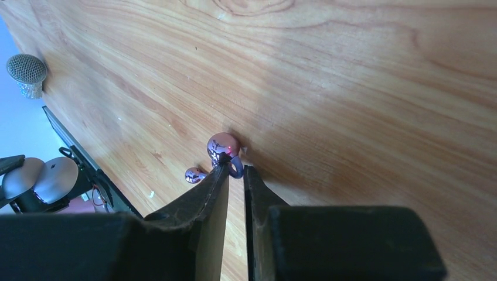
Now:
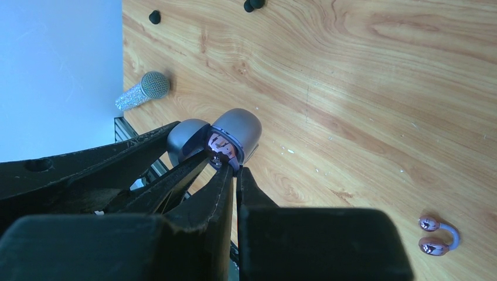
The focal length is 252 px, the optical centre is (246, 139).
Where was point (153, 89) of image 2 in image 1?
[20, 73]
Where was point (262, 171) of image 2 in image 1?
[118, 141]
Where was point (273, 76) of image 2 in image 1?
[80, 42]
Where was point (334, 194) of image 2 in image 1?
[153, 155]
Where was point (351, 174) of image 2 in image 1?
[151, 134]
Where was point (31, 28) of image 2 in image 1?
out of view
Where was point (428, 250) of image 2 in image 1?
hidden
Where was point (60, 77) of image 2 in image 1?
out of view
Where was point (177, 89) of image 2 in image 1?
[51, 69]
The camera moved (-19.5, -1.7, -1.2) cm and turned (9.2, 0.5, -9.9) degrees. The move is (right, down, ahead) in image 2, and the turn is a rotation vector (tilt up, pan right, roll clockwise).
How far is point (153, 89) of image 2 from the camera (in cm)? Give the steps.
In image 1: (20, 73)
Lens distortion: small
With the camera's turn undone = (20, 73) rotated by (-9.2, -0.5, 9.9) degrees = (36, 78)
Shift in x = 36 - 153 = -117 px
Pixels from centre = 36 - 246 = -210 px
Depth = (focal length * move right - pixels from centre * move ahead) / shift = (252 * (-19.5) - (-210) * (-1.2)) / (-117) = (-4914 - 252) / (-117) = -5166 / (-117) = 44.2 cm
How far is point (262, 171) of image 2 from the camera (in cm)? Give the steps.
In image 1: (118, 141)
Lens distortion: small
With the camera's turn undone = (118, 141) rotated by (-9.2, -0.5, 9.9) degrees = (112, 159)
Shift in x = 112 - 262 = -150 px
Pixels from centre = 112 - 246 = -134 px
Depth = (focal length * move right - pixels from centre * move ahead) / shift = (252 * (-19.5) - (-134) * (-1.2)) / (-150) = (-4914 - 160.8) / (-150) = -5074.8 / (-150) = 33.8 cm
